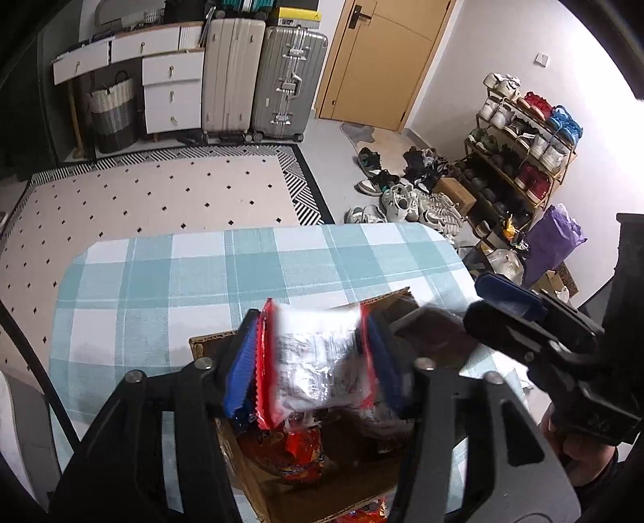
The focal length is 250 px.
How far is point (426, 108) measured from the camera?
186.1 cm

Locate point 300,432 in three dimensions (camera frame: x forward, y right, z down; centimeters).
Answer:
(14.6, -1.1, 13.1)

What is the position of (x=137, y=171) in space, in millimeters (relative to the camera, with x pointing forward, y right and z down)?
(1011, -937, -426)

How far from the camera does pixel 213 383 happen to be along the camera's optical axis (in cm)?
6.8

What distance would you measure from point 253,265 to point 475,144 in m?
1.600

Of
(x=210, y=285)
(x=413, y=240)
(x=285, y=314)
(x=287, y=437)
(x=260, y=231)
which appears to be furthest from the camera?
(x=413, y=240)

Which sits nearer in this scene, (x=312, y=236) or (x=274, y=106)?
(x=312, y=236)

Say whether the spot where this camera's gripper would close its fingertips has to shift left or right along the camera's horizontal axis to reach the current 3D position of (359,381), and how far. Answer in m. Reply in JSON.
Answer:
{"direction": "right", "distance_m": 0.020}

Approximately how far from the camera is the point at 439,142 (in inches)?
72.06

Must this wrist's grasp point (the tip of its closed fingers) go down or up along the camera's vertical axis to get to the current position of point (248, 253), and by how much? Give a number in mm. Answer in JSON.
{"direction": "up", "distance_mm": 34}

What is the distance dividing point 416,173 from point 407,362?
155.0 centimetres

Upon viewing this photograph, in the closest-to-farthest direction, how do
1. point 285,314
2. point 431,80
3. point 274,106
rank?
point 285,314, point 274,106, point 431,80

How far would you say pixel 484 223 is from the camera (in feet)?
4.153

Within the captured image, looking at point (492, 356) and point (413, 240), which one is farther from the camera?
point (413, 240)

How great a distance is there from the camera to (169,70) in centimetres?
85.2

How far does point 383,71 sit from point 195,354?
2.256 meters

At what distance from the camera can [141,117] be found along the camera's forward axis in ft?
3.522

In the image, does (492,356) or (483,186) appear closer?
(492,356)

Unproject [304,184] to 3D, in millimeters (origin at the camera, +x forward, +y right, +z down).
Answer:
(1214, -53, -345)

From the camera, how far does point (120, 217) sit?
82.6 cm

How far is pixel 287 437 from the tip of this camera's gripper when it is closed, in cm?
9.8

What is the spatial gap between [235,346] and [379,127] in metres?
2.436

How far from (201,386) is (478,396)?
0.090 m

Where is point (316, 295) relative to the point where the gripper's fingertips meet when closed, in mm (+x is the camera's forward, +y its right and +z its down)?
(188, 2, 21)

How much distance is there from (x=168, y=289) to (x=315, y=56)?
1359 mm

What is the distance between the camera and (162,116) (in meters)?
1.059

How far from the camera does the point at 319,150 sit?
1491 millimetres
